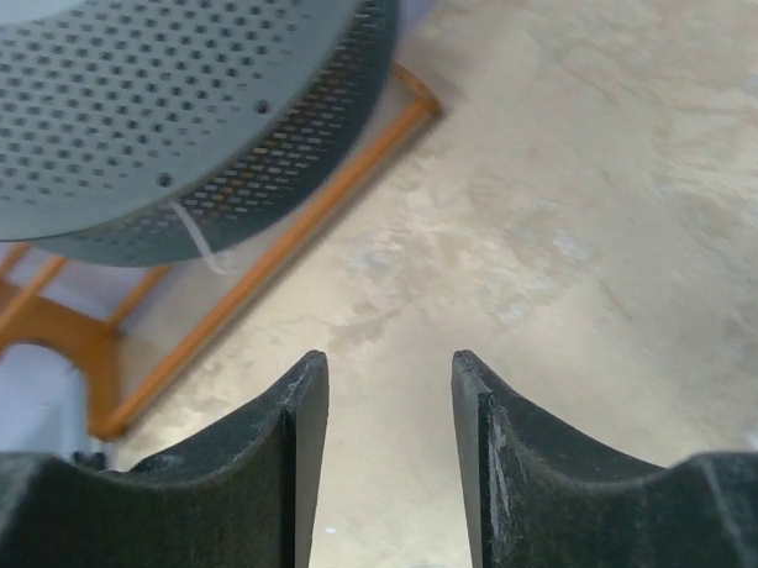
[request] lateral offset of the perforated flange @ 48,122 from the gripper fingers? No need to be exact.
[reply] 8 centimeters to the left to line up with the perforated flange @ 48,122.
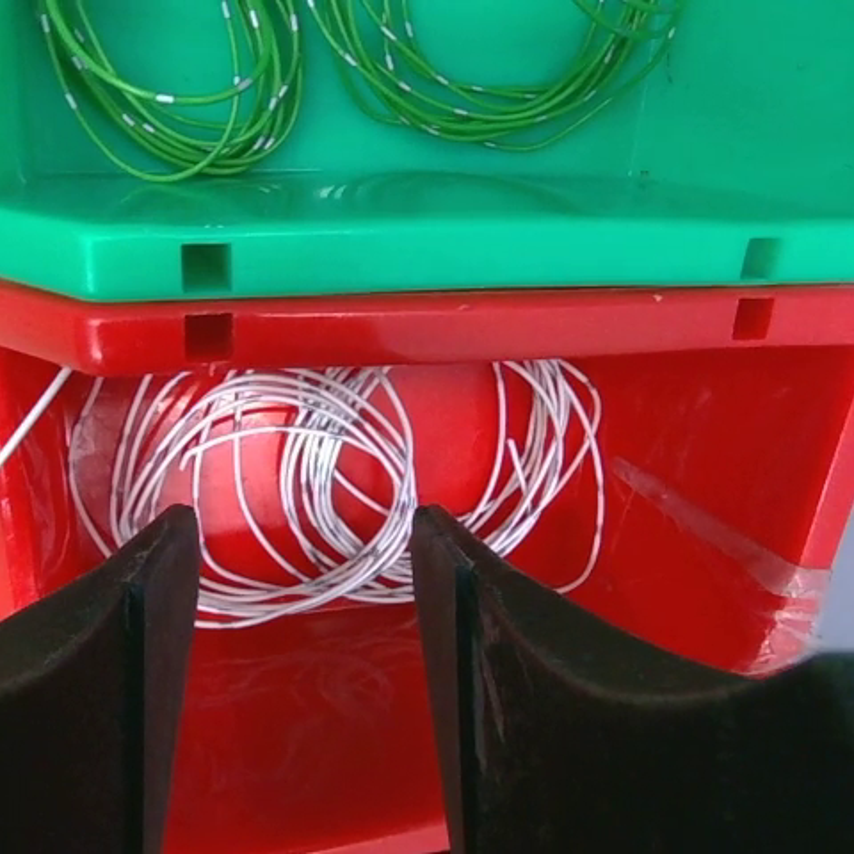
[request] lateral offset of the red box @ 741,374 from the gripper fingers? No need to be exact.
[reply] 9 centimeters to the right to line up with the red box @ 741,374.
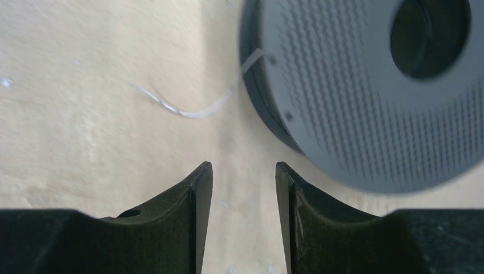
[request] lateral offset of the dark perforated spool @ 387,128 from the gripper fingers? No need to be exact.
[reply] 8 centimeters to the right to line up with the dark perforated spool @ 387,128.
